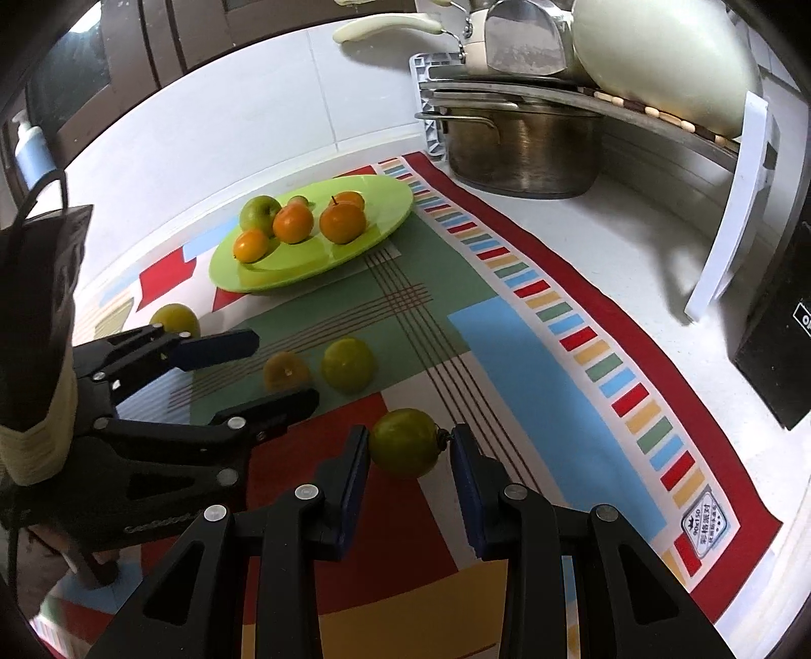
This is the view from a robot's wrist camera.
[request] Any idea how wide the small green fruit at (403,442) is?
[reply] Best guess: 0.027 m.
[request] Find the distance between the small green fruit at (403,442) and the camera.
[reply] About 0.107 m.
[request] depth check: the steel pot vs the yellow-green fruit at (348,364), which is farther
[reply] The steel pot, by depth.
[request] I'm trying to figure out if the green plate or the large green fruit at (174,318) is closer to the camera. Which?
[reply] The large green fruit, it seems.
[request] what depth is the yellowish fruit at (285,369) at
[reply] That's 0.156 m.
